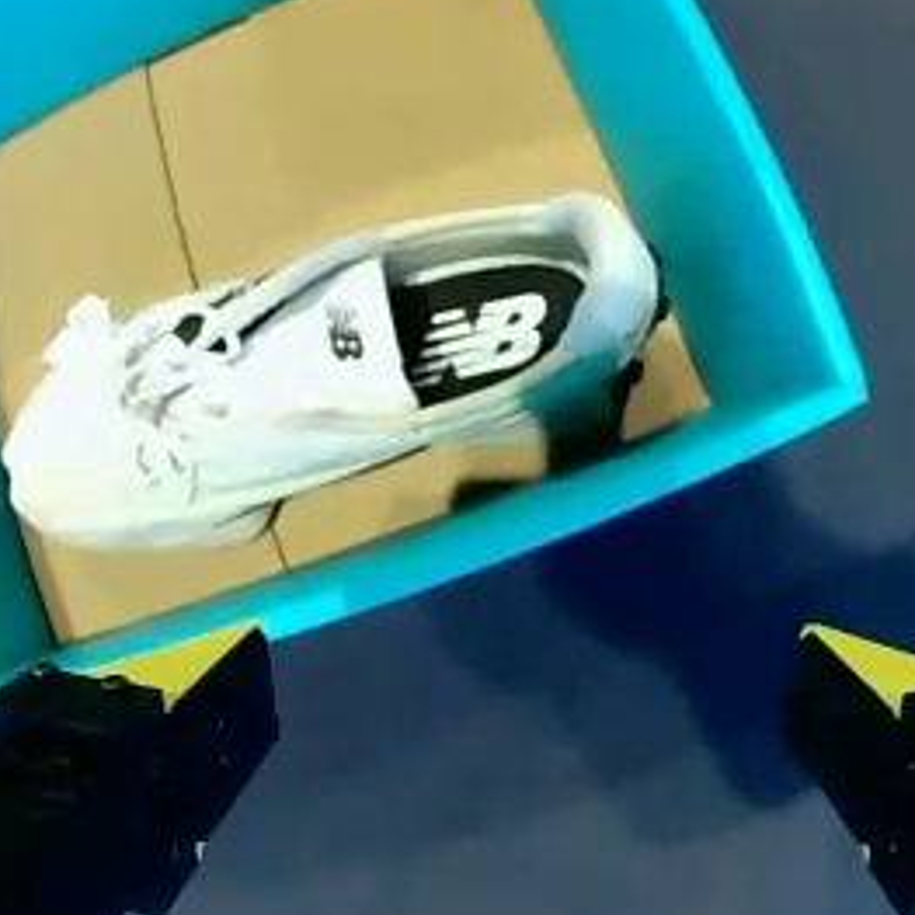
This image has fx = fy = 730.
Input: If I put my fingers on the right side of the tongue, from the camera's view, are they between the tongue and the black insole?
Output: yes
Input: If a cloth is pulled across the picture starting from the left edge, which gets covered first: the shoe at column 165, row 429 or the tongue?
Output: the shoe
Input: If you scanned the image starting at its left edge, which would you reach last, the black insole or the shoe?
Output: the black insole
